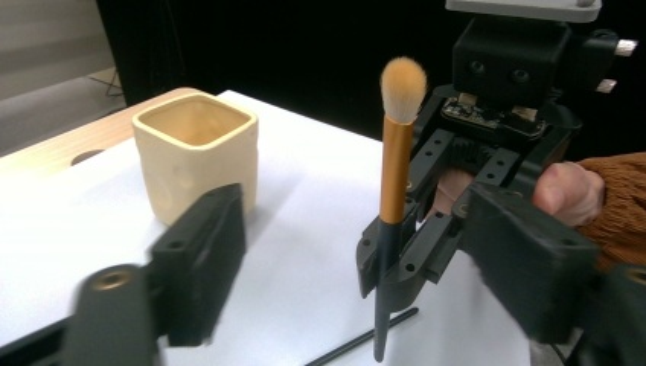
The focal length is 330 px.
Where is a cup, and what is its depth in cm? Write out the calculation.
Position in the image: (194, 156)
Endpoints: (141, 164), (256, 148)
Apparent span = sqrt((256 - 141)^2 + (164 - 148)^2) = 116 px
Actual span: about 9.6 cm
Distance from the camera = focal length * actual span / apparent span = 330 * 9.6 / 116 = 27.3 cm
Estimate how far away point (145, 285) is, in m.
0.063
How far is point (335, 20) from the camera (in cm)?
90.3
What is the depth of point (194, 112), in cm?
32.0
